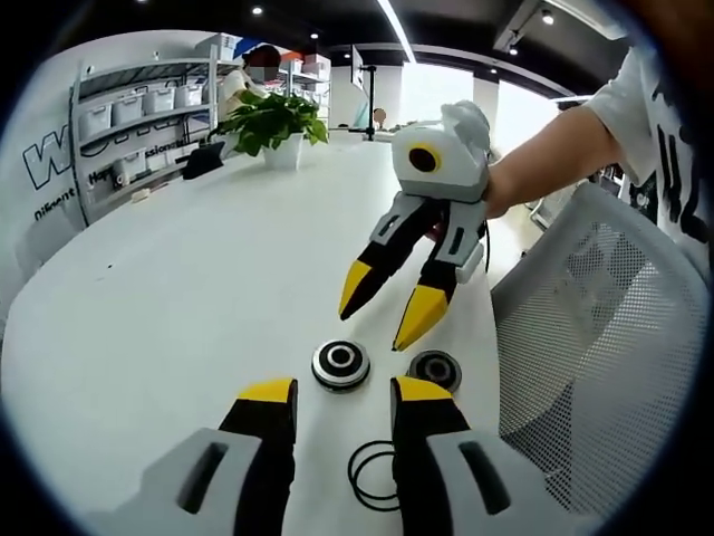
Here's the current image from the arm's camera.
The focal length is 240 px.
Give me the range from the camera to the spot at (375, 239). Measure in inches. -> 8.0 in from the camera.
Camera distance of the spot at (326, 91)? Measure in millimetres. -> That's 3386 mm.
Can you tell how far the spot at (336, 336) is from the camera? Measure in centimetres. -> Somewhere near 20.4 cm.
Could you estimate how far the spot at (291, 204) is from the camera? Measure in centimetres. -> Its depth is about 46.0 cm.
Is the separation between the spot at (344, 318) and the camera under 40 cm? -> yes
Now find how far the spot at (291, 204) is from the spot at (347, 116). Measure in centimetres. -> Best guess: 482.8 cm.
